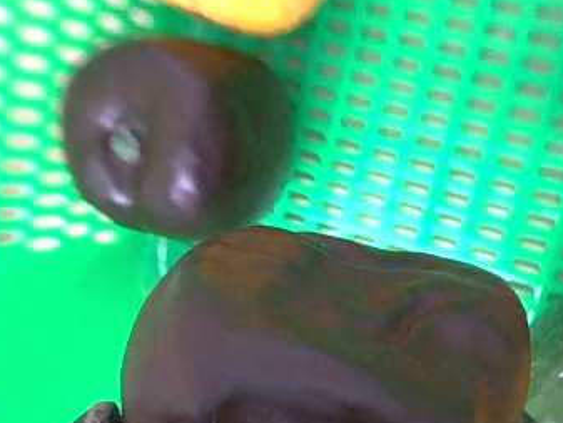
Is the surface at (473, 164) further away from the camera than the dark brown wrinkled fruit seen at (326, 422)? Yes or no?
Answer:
yes
